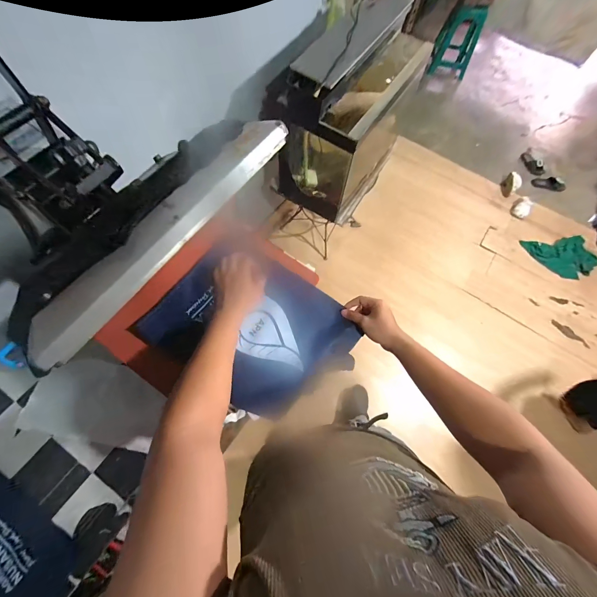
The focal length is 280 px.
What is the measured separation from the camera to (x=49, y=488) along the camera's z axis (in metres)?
0.58

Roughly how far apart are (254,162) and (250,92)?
0.90 m

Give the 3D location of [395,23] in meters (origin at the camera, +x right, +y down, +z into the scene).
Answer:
(0.347, -0.983, 1.059)

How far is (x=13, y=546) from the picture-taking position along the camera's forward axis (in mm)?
529

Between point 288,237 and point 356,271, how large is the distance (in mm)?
557

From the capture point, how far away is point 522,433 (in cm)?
37.4

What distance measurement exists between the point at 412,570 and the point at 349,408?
4.470ft

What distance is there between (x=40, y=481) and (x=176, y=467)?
1.776 feet

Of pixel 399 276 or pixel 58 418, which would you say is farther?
pixel 399 276

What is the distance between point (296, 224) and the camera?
1.84 metres

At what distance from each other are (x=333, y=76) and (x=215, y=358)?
91.2 cm

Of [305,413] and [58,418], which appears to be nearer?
[58,418]

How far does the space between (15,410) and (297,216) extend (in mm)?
1564

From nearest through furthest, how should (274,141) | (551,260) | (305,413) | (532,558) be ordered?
(532,558) → (274,141) → (305,413) → (551,260)

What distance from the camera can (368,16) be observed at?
1.01m

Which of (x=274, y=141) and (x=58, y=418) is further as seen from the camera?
(x=58, y=418)

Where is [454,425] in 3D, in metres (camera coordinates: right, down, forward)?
(0.248, 0.204, 0.447)

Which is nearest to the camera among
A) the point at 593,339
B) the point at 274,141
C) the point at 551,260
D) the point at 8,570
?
the point at 274,141

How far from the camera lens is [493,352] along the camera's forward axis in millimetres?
1775

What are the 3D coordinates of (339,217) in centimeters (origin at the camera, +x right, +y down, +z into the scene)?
(18.2, -36.0, 130.0)

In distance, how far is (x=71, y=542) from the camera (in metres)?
0.55

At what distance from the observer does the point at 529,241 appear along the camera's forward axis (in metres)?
2.01

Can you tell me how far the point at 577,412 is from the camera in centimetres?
147.1
